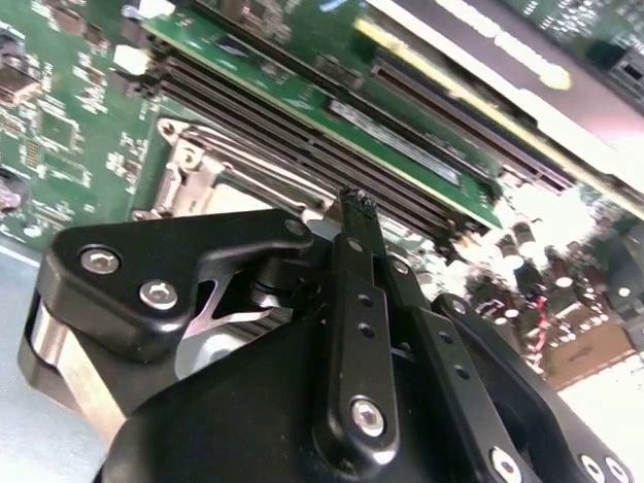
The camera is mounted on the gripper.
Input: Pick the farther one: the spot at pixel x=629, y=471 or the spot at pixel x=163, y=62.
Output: The spot at pixel x=163, y=62.
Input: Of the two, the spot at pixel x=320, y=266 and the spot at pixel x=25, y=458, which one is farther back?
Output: The spot at pixel x=25, y=458.
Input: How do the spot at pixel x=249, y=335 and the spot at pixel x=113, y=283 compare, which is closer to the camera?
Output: The spot at pixel x=113, y=283.
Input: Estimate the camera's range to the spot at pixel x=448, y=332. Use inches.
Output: 3.7 inches.
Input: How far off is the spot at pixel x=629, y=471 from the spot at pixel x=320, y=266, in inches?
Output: 3.2 inches.
